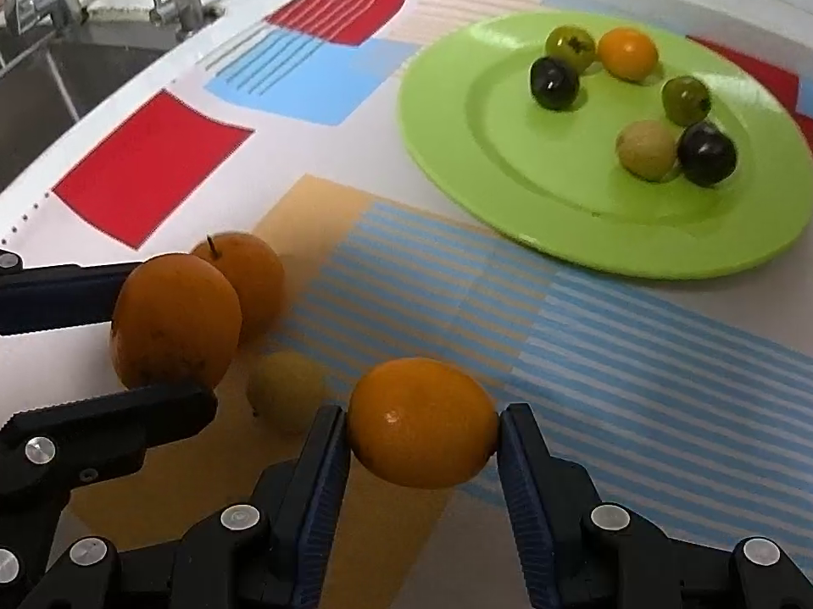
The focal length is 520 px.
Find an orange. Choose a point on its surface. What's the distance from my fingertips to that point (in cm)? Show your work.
Where the fingertips would meet: at (427, 422), depth ~ 12.9 cm
Orange: at (422, 423), depth ~ 10.8 cm
Forward = object depth - fingertip depth = 10.8 - 12.9 = -2.1 cm
Right of the fingertips ~ -0.1 cm
Down from the fingertips ~ -0.6 cm
Total distance = sqrt(forward**2 + right**2 + down**2) = sqrt((-2.1)**2 + (-0.1)**2 + (-0.6)**2) = 2.2 cm
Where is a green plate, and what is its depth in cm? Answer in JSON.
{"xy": [535, 171], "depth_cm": 23.1}
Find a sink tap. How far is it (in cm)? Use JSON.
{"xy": [182, 7], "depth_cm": 38.5}
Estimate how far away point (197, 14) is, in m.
0.40
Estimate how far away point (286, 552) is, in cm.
7.1
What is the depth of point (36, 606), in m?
0.05
